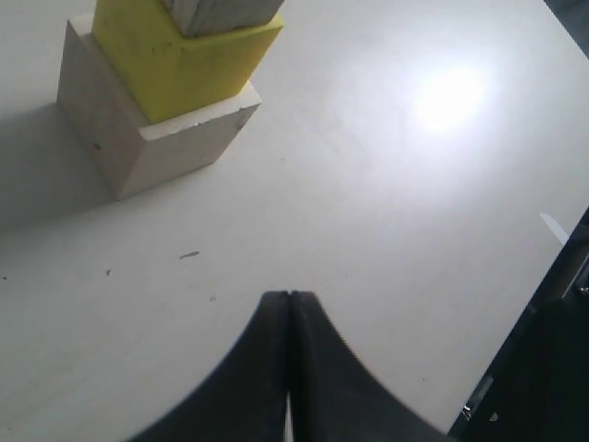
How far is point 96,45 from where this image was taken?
0.792 ft

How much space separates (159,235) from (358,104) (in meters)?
0.240

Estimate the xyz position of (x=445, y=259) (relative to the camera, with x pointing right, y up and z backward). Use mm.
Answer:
(136, -35, -429)

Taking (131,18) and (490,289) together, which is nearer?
(131,18)

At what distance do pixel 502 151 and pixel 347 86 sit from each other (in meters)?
0.213

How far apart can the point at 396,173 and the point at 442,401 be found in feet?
0.640

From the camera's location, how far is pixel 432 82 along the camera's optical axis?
52.0 cm

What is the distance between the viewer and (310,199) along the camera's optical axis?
37.6cm

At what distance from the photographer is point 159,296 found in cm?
29.1

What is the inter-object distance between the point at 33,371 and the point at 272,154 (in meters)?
0.217

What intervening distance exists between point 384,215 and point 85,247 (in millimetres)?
242

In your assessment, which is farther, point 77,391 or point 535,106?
point 535,106

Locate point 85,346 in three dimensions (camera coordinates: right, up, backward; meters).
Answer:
(-0.115, -0.069, -0.262)

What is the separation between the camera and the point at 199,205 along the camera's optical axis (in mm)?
326

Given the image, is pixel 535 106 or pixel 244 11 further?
pixel 535 106

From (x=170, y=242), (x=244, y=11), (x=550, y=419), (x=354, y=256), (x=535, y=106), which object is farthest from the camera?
(x=535, y=106)

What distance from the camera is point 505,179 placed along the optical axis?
0.521 metres

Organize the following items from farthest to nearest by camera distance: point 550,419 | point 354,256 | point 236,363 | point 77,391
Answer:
point 550,419, point 354,256, point 77,391, point 236,363

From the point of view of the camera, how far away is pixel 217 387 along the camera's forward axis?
75mm

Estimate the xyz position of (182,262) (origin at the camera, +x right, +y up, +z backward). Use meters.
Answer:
(-0.073, -0.027, -0.305)

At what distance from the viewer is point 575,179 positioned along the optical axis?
594 mm

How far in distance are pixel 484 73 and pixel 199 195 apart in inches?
16.86

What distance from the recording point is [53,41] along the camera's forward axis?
315mm
